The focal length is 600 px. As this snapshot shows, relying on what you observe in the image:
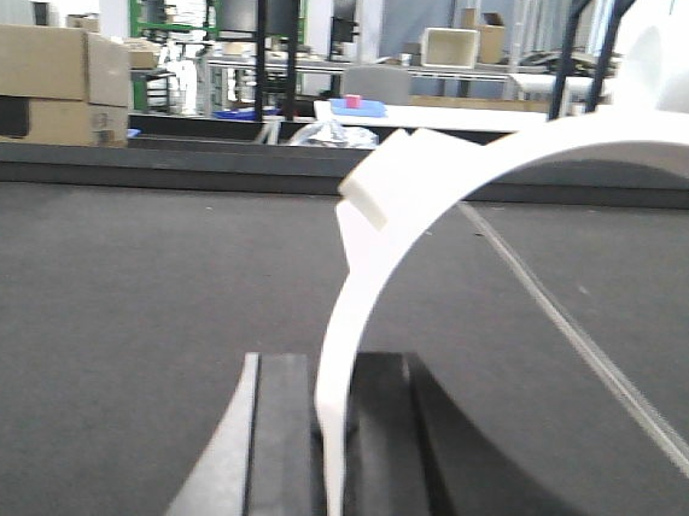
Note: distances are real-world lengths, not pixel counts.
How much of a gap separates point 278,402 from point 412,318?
24.92 inches

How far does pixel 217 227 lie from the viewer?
96.8cm

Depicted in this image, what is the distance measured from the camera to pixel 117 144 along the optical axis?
125.8 cm

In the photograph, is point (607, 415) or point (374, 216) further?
point (607, 415)

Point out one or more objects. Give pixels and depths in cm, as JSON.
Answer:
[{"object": "white PVC pipe wall", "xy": [523, 159], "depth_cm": 11.0}]

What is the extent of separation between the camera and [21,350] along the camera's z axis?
61.0 centimetres

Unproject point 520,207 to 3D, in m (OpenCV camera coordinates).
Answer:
(0.340, -0.097, 1.162)

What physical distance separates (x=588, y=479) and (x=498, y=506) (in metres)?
0.46

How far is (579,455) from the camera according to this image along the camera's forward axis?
0.51 metres

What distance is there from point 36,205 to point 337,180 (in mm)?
527

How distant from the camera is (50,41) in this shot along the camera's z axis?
3.456 feet

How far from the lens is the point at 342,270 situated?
2.742ft

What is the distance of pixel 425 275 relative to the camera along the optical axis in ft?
2.77

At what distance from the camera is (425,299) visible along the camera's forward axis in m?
0.77

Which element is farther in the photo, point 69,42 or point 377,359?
point 69,42

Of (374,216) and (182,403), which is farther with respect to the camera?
(182,403)

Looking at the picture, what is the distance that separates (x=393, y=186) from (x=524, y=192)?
1091 mm

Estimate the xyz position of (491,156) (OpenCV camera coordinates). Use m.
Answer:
(0.026, -0.018, 0.108)
